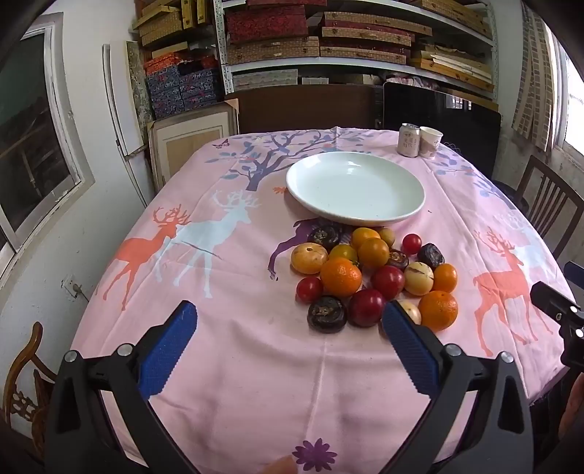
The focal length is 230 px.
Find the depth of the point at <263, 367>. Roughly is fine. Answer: 187 mm
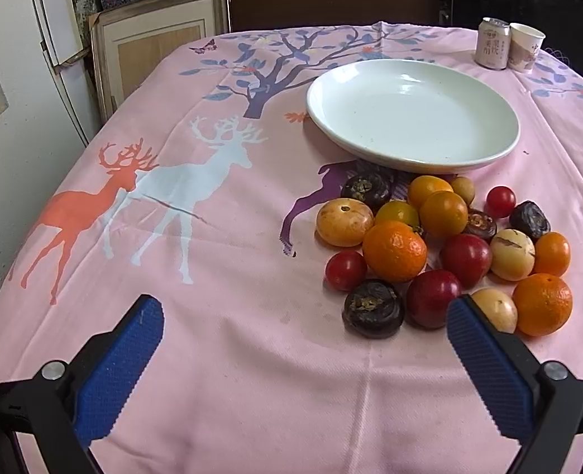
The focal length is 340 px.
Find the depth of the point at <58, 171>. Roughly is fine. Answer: 1185 mm
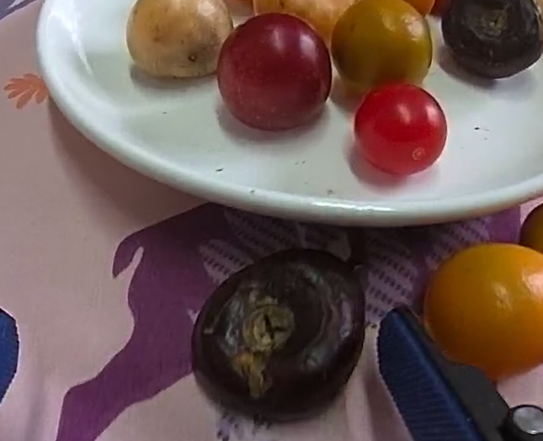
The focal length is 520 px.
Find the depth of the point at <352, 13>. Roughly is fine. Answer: 164 mm
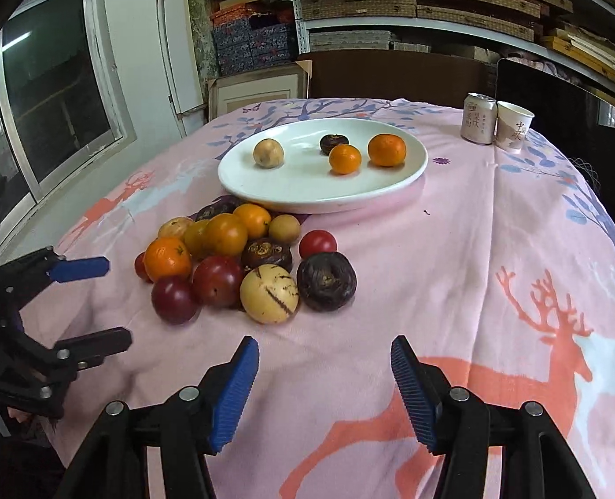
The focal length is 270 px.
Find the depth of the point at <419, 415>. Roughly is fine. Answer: 72 mm
